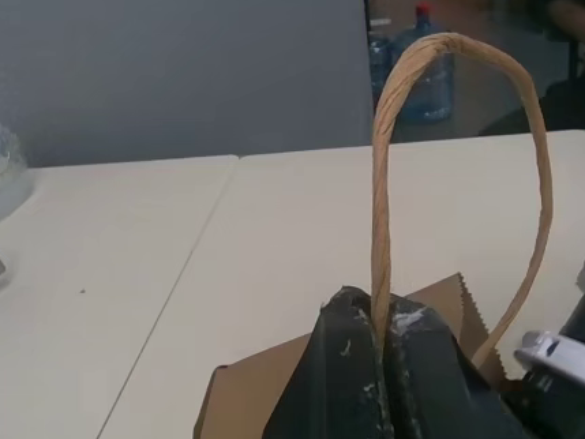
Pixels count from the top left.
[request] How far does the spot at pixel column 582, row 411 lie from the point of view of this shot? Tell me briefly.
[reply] Roughly 145 mm.
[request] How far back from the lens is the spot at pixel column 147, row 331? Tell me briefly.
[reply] Looks like 428 mm.
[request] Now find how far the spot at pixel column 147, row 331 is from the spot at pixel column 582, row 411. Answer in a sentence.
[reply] I get 347 mm.
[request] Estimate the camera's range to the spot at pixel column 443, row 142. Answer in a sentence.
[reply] The camera is 577 mm from the spot at pixel column 443, row 142.
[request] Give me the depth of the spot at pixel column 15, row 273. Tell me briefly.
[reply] Somewhere near 540 mm.
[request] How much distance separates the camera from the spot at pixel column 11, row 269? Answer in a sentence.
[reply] The spot at pixel column 11, row 269 sits about 549 mm away.
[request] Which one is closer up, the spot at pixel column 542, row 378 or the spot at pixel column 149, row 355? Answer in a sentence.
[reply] The spot at pixel column 542, row 378 is closest.
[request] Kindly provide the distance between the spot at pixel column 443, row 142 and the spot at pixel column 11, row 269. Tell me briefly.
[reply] approx 463 mm
